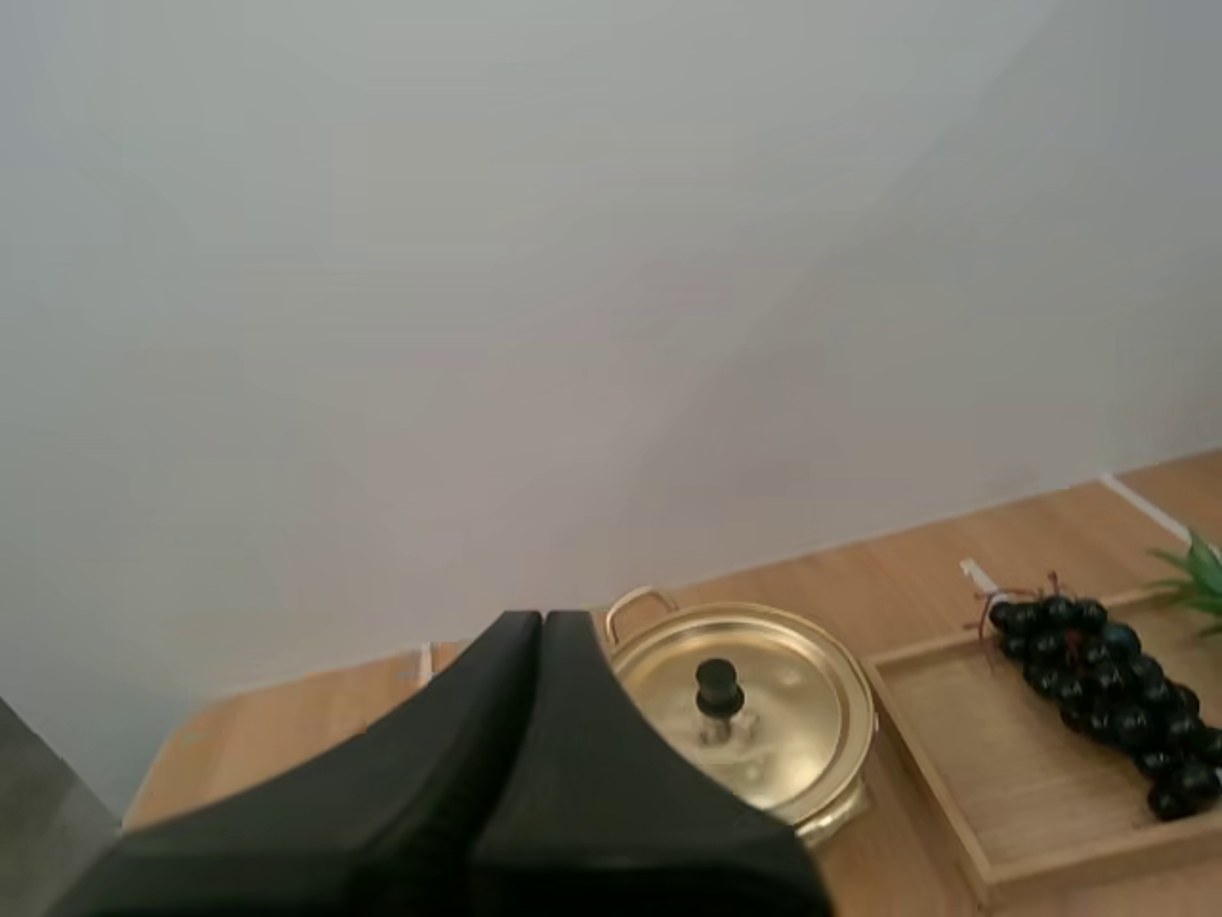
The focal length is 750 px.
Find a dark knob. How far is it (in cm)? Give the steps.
Location: (718, 698)
Opposite edges: (720, 660), (720, 717)
Size in the image = 717 - 660 = 57 px
Real size: about 3.3 cm
Distance from the camera = focal length * real size / size in the image = 750 * 3.3 / 57 = 43.4 cm
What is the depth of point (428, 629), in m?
0.626
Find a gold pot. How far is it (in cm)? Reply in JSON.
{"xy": [778, 725], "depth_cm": 41.4}
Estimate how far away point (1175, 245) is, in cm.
55.6
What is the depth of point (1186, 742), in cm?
38.4
